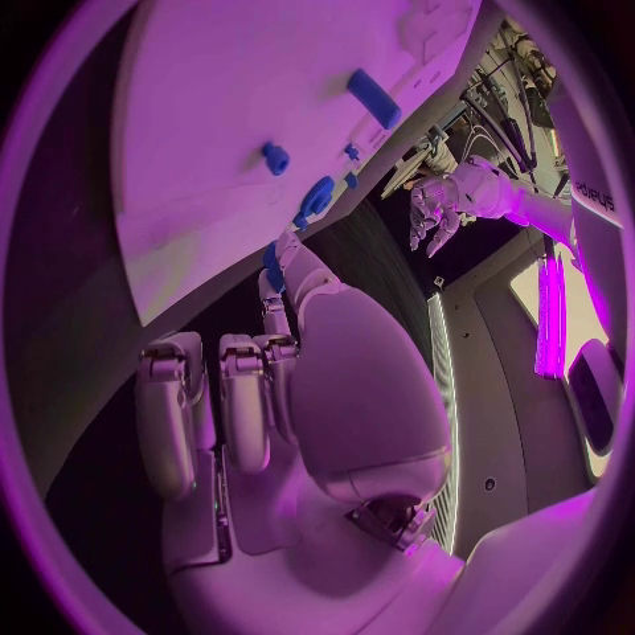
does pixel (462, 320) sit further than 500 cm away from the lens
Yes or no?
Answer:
No.
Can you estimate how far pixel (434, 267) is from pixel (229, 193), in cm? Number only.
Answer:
330.4
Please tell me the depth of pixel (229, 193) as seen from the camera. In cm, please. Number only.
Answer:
11.2
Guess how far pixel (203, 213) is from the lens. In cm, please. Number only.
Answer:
10.4
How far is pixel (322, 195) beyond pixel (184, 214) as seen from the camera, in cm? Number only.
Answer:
14.5
